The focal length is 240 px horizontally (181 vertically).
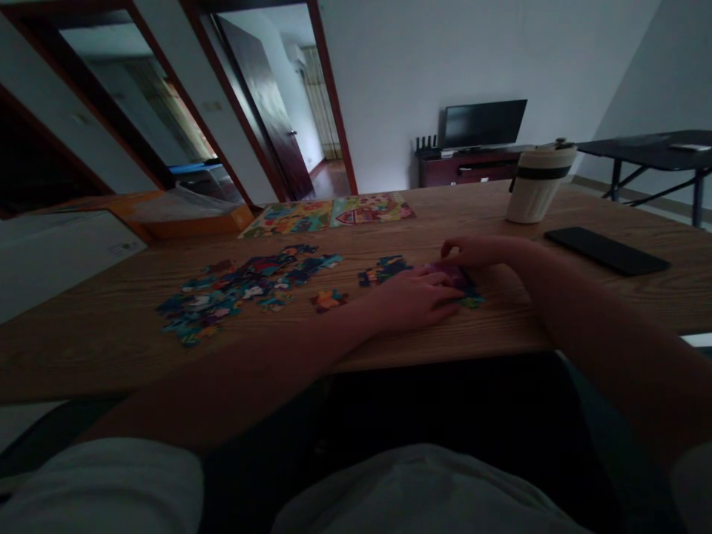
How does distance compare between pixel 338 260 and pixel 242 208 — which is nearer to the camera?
pixel 338 260

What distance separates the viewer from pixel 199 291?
1.449 ft

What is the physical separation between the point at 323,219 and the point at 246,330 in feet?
1.496

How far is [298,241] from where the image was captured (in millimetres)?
563

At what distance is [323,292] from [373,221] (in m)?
0.326

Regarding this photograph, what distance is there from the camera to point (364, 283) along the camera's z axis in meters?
0.391

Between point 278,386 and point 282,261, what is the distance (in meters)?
0.307

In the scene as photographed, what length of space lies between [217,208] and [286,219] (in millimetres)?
168

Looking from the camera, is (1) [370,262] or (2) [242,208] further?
(2) [242,208]

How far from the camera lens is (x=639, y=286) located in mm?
289

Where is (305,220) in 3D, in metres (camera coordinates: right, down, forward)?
(-0.141, -0.177, 0.687)

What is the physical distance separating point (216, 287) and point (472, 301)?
0.428 m

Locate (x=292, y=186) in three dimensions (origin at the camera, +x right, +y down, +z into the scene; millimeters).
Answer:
(-782, -1344, 3036)

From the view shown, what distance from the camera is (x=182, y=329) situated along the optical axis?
36.7 cm

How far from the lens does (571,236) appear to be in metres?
0.407

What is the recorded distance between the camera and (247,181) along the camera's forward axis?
8.576 feet

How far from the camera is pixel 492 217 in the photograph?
54.3 cm

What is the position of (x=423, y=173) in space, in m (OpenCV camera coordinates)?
(0.720, -1.318, 2.405)

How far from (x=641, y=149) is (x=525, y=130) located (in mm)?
1227

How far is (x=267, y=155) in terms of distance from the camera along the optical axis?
2.487 m
